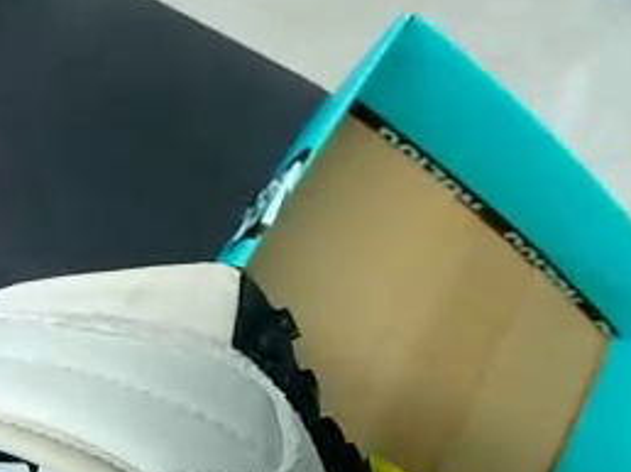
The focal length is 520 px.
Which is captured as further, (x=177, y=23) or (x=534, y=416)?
(x=534, y=416)

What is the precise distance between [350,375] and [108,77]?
12.39 inches

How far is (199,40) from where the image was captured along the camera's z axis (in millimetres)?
416

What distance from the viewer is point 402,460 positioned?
0.41 m

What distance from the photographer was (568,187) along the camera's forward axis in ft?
1.15

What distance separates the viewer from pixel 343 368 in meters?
0.41

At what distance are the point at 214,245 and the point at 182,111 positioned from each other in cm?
11.3

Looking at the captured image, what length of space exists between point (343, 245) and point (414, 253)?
0.07m

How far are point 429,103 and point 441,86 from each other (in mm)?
25

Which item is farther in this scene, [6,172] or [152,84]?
[152,84]

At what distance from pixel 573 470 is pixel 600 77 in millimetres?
1702

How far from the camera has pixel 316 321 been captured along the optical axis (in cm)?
40.6

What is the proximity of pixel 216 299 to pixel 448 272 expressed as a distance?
0.35 m

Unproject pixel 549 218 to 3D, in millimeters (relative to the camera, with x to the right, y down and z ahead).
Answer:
(193, -17, 399)

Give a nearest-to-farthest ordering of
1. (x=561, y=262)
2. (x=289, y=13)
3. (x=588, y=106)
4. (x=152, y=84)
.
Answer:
(x=152, y=84) < (x=561, y=262) < (x=289, y=13) < (x=588, y=106)

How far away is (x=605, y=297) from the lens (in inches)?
17.33

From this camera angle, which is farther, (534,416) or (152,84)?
(534,416)

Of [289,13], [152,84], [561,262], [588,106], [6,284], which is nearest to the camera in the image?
[6,284]

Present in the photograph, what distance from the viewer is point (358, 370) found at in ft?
1.35

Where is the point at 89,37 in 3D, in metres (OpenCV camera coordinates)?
(-0.190, -0.170, 0.386)

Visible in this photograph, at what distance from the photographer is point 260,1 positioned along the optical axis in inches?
51.31

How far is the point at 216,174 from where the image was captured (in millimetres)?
405

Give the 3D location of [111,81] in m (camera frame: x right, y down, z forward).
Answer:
(-0.166, -0.128, 0.388)
